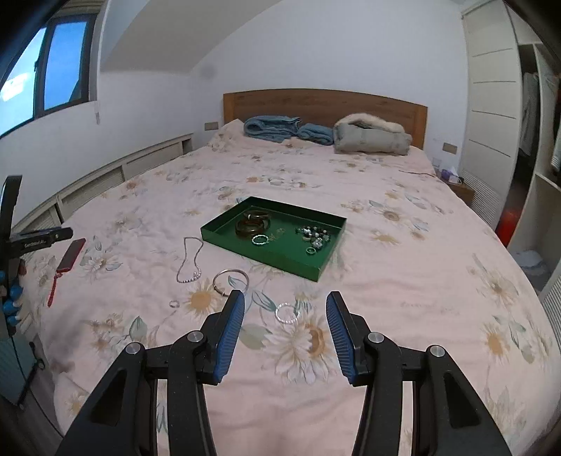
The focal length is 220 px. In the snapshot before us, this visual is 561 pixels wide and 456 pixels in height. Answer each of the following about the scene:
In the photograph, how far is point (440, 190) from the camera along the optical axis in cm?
86.8

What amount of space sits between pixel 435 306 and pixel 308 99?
181.9 cm

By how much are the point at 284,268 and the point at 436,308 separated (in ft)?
1.018

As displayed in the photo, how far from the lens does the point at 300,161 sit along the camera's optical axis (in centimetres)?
114.0

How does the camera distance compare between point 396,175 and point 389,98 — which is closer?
point 396,175

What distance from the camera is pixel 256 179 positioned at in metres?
0.882

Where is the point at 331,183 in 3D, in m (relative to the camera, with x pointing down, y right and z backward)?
(-0.223, 0.186, -0.841)

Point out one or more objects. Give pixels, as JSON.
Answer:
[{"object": "ring", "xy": [174, 303]}, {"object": "chain", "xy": [191, 258]}, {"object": "tray", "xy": [277, 251]}, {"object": "phone", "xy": [71, 253]}, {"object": "bangle", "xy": [230, 279]}]

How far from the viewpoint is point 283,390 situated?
231 millimetres

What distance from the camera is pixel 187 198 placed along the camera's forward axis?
28.95 inches

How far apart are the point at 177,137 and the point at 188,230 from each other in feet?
6.022

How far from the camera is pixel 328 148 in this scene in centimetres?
141.0

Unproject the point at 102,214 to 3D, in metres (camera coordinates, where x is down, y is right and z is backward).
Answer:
(-0.098, -0.732, -0.629)

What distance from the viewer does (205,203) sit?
2.258 ft

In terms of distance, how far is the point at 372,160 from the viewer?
4.002 feet

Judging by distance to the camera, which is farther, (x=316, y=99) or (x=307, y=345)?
(x=316, y=99)

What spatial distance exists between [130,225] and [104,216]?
20.0cm

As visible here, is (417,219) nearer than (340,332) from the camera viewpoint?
No
